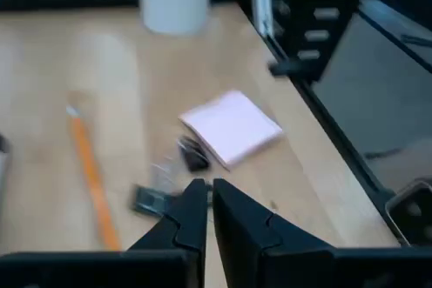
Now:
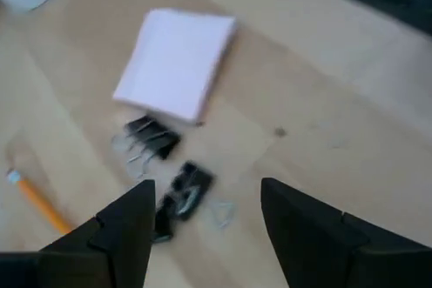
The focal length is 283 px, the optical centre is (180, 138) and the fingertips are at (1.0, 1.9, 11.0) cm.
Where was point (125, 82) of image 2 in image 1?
[196, 114]
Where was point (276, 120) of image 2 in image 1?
[275, 196]
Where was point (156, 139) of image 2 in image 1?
[194, 156]
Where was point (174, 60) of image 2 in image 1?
[234, 126]
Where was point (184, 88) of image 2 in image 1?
[231, 143]
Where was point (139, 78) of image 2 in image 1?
[206, 119]
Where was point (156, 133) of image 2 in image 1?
[197, 153]
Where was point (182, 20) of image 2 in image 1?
[252, 110]
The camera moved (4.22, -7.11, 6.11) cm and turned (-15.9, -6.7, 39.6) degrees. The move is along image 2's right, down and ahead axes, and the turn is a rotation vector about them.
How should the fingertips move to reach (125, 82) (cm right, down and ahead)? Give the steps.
In image 1: (196, 114)
Lens distortion: small
Without the rotation = (196, 114) rotated by (15.9, 6.7, -39.6) degrees = (181, 20)
Disparity in y = 20 - 82 = -62 px
Pixels from centre = 20 - 138 = -118 px
Depth = (focal length * move down - pixels from centre * move ahead) / disparity = (283 * (-7.11) - (-118) * 6.11) / (-62) = (-2012.13 - (-720.98)) / (-62) = -1291.15 / (-62) = 20.8 cm
Right of the camera = (x - centre x) * depth / focal length = (125 - 180) * 20.8 / 283 = -4.0 cm
Down from the camera = (y - centre y) * depth / focal length = (82 - 138) * 20.8 / 283 = -4.1 cm
From the fingertips = (right, down, depth) - fingertips = (-4.0, -4.1, 20.8) - (1.0, 1.9, 11.0) = (-5.0, -6.0, 9.8) cm
Would the fingertips close on that exact spot? no
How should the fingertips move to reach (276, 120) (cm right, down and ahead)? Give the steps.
In image 1: (275, 196)
Lens distortion: small
Without the rotation = (275, 196) rotated by (15.9, 6.7, -39.6) degrees = (302, 33)
Disparity in y = 33 - 120 = -87 px
Pixels from centre = 33 - 138 = -105 px
Depth = (focal length * move down - pixels from centre * move ahead) / disparity = (283 * (-7.11) - (-105) * 6.11) / (-87) = (-2012.13 - (-641.55)) / (-87) = -1370.58 / (-87) = 15.8 cm
Right of the camera = (x - centre x) * depth / focal length = (276 - 180) * 15.8 / 283 = 5.4 cm
Down from the camera = (y - centre y) * depth / focal length = (120 - 138) * 15.8 / 283 = -1.0 cm
From the fingertips = (right, down, depth) - fingertips = (5.4, -1.0, 15.8) - (1.0, 1.9, 11.0) = (4.4, -2.9, 4.8) cm
Would the fingertips close on that exact spot? no
